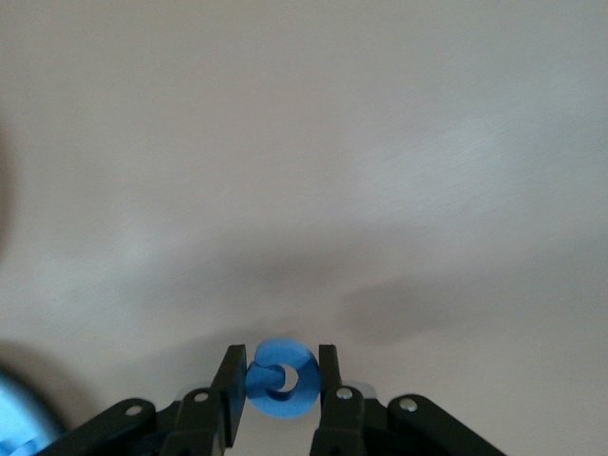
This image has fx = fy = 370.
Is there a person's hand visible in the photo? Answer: No, there is no hand visible in the photo.
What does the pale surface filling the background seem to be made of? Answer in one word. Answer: Fabric
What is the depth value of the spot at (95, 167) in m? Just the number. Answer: 0.24
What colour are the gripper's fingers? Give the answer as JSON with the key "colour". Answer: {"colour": "black"}
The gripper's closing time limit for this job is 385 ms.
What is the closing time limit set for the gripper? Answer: The gripper's closing time limit is 385 ms.
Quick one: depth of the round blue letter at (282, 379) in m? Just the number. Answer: 0.15
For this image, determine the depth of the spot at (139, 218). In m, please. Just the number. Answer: 0.23
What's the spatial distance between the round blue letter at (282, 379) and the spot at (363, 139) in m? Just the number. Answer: 0.14
